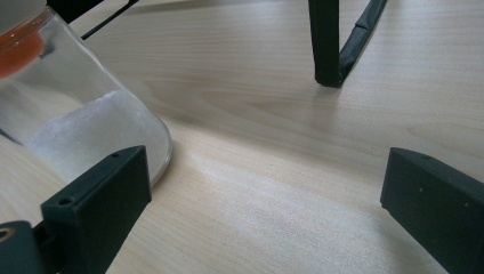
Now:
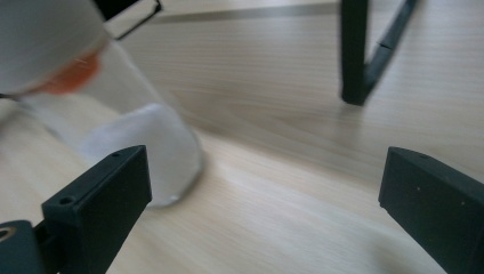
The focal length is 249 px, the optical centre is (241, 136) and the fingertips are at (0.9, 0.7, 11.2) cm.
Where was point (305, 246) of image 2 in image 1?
[277, 235]
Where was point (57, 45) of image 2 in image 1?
out of view
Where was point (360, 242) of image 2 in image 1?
[334, 229]
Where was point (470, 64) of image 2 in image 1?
[448, 41]
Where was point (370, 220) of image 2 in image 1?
[345, 205]
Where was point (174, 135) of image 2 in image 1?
[137, 124]
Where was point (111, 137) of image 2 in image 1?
[65, 128]
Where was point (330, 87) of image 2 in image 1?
[307, 70]
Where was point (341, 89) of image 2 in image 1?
[314, 71]
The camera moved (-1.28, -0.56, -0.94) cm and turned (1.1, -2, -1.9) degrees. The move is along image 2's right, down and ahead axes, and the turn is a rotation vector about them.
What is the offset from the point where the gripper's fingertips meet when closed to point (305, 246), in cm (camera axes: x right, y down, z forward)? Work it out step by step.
Match in image 1: (277, 235)
Lens distortion: small
Without the rotation = (277, 235) rotated by (-1.1, 2, 1.9) degrees = (283, 242)
Parallax in x = 283 - 305 = -22 px
Pixels from centre = 283 - 241 = 42 px
Depth = (focal length · move right - pixels from centre · move ahead) / parallax = (249 · (-1.28) - 42 · (-0.94)) / (-22) = (-318.72 - (-39.48)) / (-22) = -279.24 / (-22) = 12.7 cm
Right of the camera = (x - centre x) · depth / focal length = (305 - 241) · 12.7 / 249 = 3.3 cm
Down from the camera = (y - centre y) · depth / focal length = (246 - 136) · 12.7 / 249 = 5.6 cm
From the fingertips = (right, down, depth) - fingertips = (3.3, 5.6, 12.7) - (0.9, 0.7, 11.2) = (2.4, 4.9, 1.5) cm
Between the fingers? no
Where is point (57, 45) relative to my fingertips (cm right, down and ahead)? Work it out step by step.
Match in image 1: out of view, so can't triangulate
Estimated depth ≈ 9.5 cm
Right of the camera = (x - centre x) · depth / focal length = (57 - 241) · 9.5 / 249 = -7.0 cm
Down from the camera = (y - centre y) · depth / focal length = (45 - 136) · 9.5 / 249 = -3.5 cm
From the fingertips = (right, down, depth) - fingertips = (-7.0, -3.5, 9.5) - (0.9, 0.7, 11.2) = (-7.9, -4.2, -1.7) cm
Between the fingers? no
